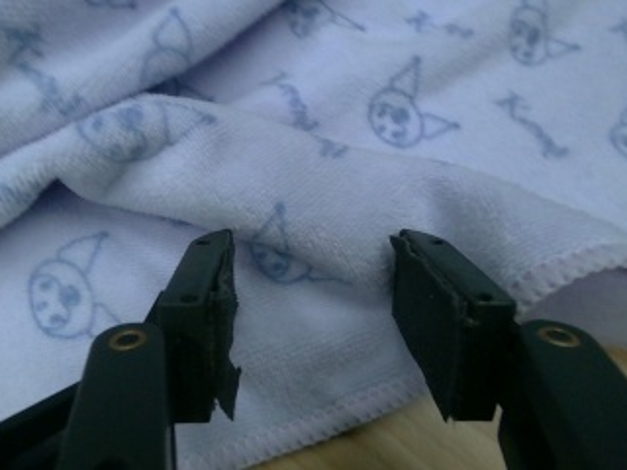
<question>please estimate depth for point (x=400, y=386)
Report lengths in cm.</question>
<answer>10.6 centimetres or so.</answer>
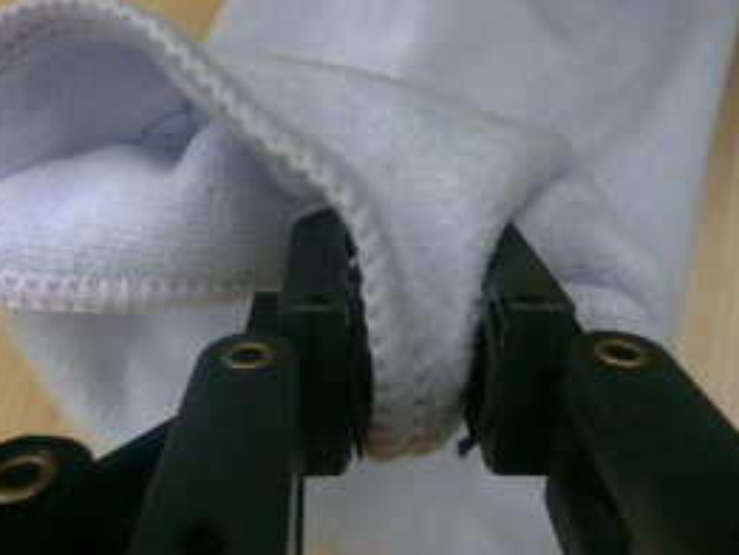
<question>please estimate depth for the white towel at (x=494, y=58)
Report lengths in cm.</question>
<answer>22.8 centimetres or so.</answer>
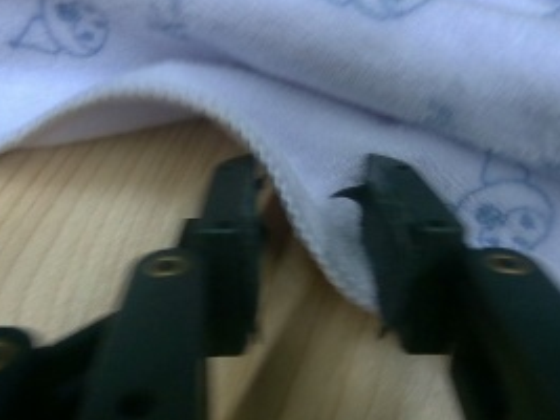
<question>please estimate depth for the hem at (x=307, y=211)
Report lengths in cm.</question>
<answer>9.8 centimetres or so.</answer>
